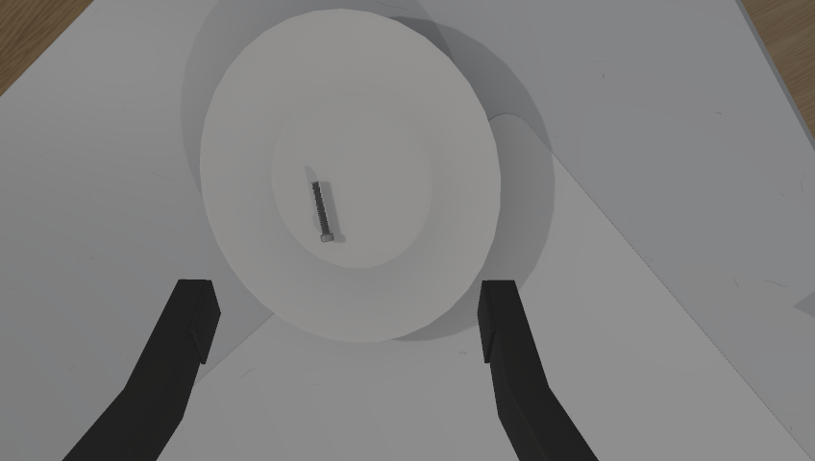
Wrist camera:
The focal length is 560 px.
State the lateral offset of the bolt @ 322,214 with respect to the gripper tips. (in cm)
2.3 to the left

Which is closer to the end-of-arm tool, the plate @ 369,166 or pixel 12,454?
plate @ 369,166

Camera view: pixel 17,376 left or right of the gripper?
left

Give me the depth of the bolt @ 322,214. (in cm)
26.2

With respect to the gripper, is pixel 776,201 located on the left or on the right?
right

